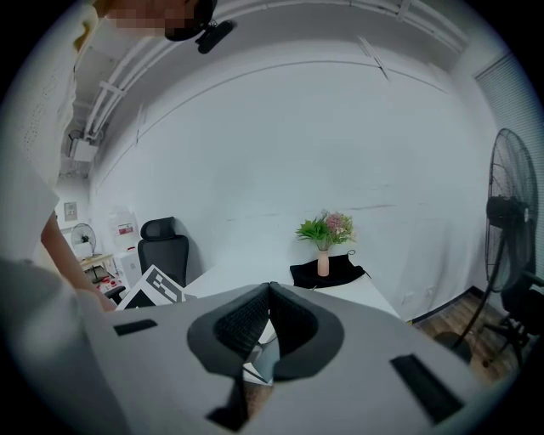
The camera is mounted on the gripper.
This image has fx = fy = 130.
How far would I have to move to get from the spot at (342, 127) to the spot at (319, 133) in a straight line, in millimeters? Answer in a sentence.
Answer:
A straight line from the spot at (342, 127) to the spot at (319, 133) would be 147mm long.
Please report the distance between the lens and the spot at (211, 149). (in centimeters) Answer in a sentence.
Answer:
The spot at (211, 149) is at a depth of 73.5cm.
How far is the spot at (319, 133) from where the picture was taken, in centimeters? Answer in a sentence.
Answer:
The spot at (319, 133) appears at a camera distance of 60.8cm.
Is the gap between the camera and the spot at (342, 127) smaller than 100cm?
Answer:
yes
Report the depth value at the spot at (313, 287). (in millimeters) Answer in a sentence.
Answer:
The spot at (313, 287) has a depth from the camera of 495mm.
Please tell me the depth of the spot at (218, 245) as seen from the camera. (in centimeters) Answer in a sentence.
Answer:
In this image, the depth of the spot at (218, 245) is roughly 80.1cm.
